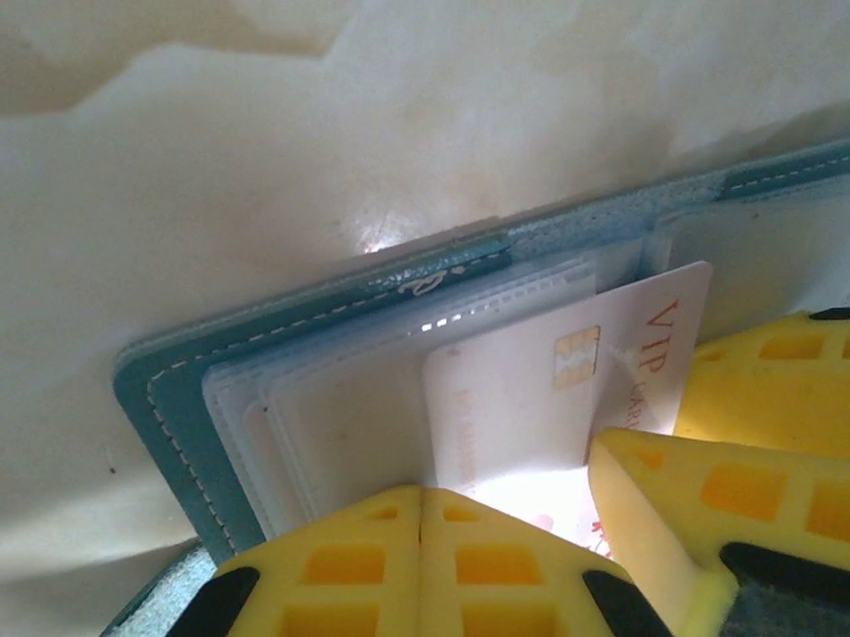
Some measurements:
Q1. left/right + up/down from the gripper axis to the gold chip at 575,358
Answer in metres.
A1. 0.026 metres to the right, 0.028 metres up

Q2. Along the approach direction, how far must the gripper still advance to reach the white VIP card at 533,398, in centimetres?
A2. 0.5 centimetres

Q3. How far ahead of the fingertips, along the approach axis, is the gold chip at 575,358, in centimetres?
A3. 0.8 centimetres

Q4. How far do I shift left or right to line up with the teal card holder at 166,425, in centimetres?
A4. 3.4 centimetres to the left

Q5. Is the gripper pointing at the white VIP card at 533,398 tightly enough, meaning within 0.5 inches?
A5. no

